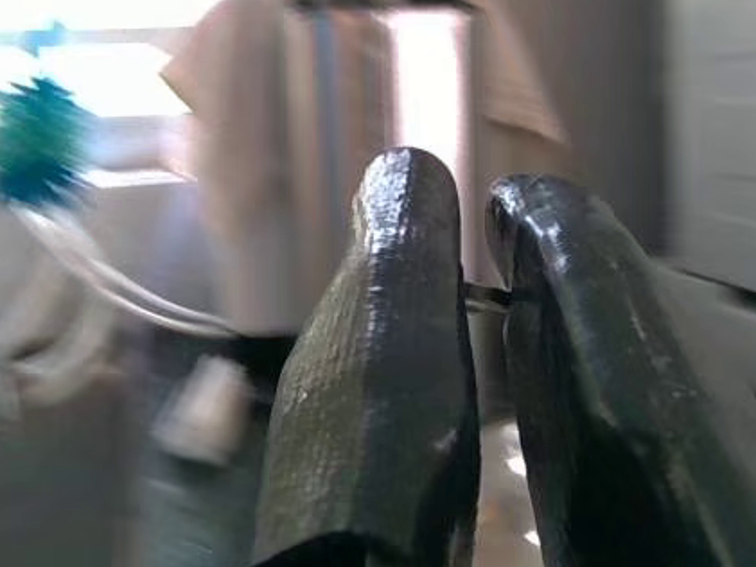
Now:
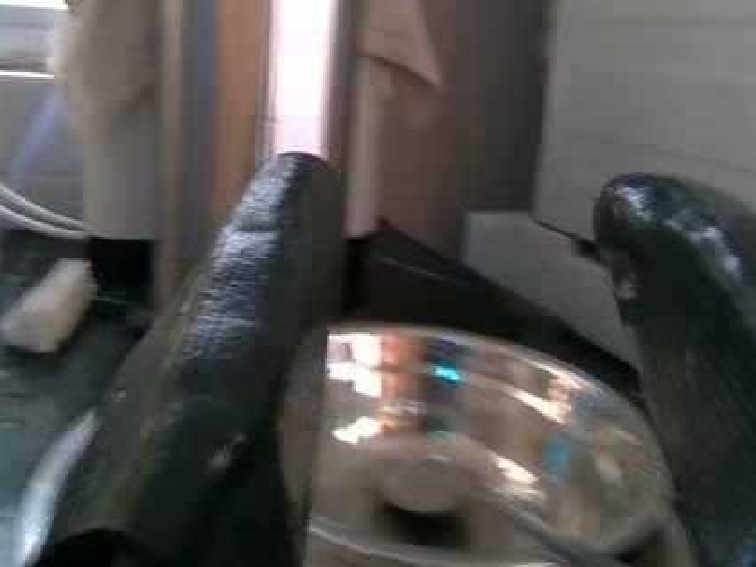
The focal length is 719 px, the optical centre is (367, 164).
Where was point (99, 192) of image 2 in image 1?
[238, 290]
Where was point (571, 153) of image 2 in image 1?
[712, 196]
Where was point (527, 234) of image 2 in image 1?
[673, 286]
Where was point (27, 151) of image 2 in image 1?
[164, 253]
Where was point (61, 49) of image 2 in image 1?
[191, 155]
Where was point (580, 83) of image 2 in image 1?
[712, 122]
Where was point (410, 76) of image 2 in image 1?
[530, 137]
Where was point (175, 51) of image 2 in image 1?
[303, 148]
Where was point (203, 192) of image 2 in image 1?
hidden
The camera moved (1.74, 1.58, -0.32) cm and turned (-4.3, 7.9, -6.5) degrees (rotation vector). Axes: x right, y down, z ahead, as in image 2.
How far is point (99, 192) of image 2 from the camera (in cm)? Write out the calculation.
In image 1: (238, 290)
Lens distortion: small
With the camera's turn undone = (238, 290) rotated by (4.3, -7.9, 6.5) degrees = (123, 217)
Disparity in y = 217 - 192 = 25 px
Pixels from centre = 217 - 164 = 53 px
Depth = (focal length * move down - pixels from centre * move ahead) / disparity = (719 * 1.58 - 53 * (-0.32)) / 25 = (1136.02 - (-16.96)) / 25 = 1152.98 / 25 = 46.1 cm
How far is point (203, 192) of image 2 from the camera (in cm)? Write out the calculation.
In image 1: hidden, so can't triangulate
Depth by eye ≈ 37.4 cm
